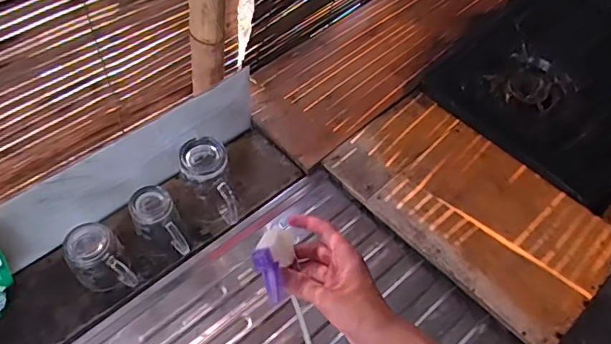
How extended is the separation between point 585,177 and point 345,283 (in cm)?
55.9

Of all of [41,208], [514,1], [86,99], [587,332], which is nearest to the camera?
[41,208]

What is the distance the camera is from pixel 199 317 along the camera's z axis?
0.703 metres

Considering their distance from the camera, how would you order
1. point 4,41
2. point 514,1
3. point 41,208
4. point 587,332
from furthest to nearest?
1. point 587,332
2. point 514,1
3. point 41,208
4. point 4,41

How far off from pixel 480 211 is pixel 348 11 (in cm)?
51.3

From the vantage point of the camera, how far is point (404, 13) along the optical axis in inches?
39.97

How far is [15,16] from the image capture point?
551 mm

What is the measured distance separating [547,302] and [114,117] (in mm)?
699

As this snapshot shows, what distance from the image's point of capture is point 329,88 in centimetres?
89.5

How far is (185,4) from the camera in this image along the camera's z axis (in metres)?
0.702

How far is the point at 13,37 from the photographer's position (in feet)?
1.865

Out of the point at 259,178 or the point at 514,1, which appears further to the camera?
the point at 514,1

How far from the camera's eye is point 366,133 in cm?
84.4

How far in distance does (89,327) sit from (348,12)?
2.486 ft

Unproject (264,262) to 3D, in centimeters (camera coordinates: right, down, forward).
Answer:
(-3.8, 8.5, 46.5)

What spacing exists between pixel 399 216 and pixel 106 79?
0.476m

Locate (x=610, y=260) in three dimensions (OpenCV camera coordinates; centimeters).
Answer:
(44.2, 12.8, 71.9)

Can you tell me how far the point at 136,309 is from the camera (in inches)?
27.97

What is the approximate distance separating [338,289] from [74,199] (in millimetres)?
407

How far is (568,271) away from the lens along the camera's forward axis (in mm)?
706

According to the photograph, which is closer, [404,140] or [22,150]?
[22,150]

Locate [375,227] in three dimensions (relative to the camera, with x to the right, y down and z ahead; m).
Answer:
(0.110, 0.087, 0.780)

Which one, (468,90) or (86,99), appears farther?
(468,90)
